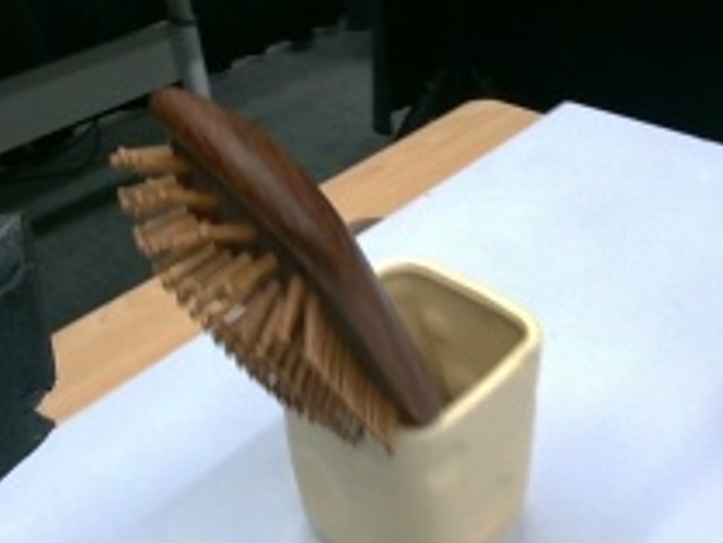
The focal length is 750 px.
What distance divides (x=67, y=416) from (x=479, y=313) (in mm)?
262

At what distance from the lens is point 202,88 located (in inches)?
72.01

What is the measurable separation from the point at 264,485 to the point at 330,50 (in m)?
2.297

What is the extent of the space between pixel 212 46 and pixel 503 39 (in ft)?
4.223

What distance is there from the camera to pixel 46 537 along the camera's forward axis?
0.354 meters

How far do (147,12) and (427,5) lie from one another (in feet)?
2.903

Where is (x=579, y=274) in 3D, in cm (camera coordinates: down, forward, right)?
(0.2, 48.0, 14.0)

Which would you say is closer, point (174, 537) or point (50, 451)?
point (174, 537)

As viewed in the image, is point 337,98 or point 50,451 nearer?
point 50,451

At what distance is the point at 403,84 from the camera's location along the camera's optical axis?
5.213ft

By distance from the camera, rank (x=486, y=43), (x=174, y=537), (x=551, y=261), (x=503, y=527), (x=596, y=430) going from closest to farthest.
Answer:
(x=503, y=527), (x=174, y=537), (x=596, y=430), (x=551, y=261), (x=486, y=43)

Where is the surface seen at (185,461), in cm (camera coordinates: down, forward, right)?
(9.7, 38.5, -9.0)

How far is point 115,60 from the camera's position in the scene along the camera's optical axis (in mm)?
1715

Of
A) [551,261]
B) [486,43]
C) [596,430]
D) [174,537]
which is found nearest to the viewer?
[174,537]

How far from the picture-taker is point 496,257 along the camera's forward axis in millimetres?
501

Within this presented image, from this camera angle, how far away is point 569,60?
120.9 centimetres

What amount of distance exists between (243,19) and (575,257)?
2.099m

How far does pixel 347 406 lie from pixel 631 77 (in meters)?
1.041

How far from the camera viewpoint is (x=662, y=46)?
106.2cm

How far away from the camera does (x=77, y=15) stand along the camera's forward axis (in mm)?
1871

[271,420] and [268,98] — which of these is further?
[268,98]

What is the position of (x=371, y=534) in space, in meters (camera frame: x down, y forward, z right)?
(0.103, 0.294, 0.004)

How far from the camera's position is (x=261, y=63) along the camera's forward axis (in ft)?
8.060
